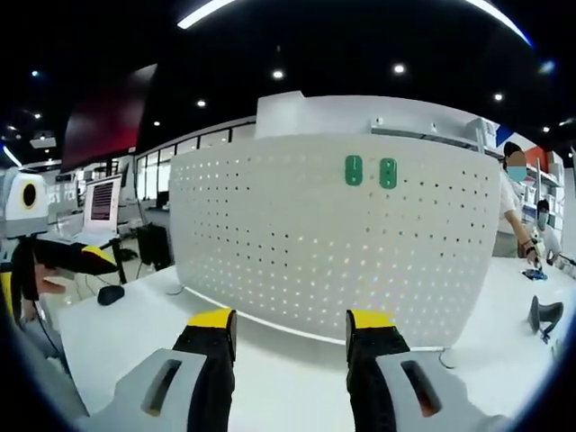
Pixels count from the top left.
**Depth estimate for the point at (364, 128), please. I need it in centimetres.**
231.3 cm

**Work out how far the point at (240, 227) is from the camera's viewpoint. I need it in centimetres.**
35.0 cm

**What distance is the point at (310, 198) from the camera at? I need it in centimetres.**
29.0 cm

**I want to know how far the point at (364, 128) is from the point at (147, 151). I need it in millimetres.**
6509 mm

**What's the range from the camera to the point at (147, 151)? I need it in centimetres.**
476.0 cm

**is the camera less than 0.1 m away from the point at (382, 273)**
no

